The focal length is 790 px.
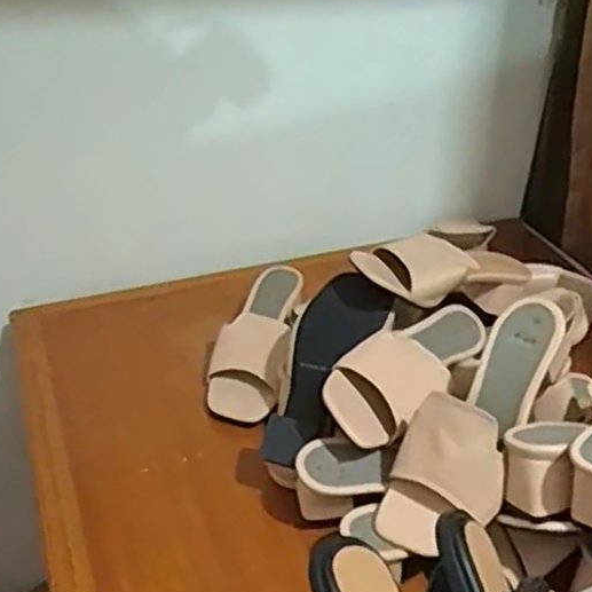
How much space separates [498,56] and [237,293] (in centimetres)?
49.8

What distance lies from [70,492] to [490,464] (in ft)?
1.347

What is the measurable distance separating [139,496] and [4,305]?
16.26 inches

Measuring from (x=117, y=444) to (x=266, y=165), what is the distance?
46.7 centimetres

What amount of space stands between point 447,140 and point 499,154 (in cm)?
8.9

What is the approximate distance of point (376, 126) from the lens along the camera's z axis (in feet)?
3.796

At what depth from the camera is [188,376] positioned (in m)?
0.910

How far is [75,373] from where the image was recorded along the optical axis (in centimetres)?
95.0

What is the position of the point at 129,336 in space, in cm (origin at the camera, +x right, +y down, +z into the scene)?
(-21.0, 5.1, 98.9)

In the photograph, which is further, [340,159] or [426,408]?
[340,159]

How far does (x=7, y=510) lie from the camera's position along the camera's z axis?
1.318m

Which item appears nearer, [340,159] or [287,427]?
[287,427]

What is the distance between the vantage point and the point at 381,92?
113.1 cm

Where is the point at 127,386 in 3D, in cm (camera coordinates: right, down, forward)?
(-19.8, 10.6, 91.4)

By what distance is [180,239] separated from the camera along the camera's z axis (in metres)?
1.105

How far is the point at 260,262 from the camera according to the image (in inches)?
47.45

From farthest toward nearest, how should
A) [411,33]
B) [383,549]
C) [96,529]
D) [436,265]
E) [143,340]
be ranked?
[411,33]
[143,340]
[436,265]
[96,529]
[383,549]

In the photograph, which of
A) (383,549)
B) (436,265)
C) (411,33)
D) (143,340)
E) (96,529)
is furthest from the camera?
(411,33)

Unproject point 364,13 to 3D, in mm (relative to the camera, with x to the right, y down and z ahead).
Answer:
(89, -370, 1064)

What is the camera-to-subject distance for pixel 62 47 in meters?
0.860

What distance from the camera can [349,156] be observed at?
1167 mm

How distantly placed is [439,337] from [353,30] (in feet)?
1.545
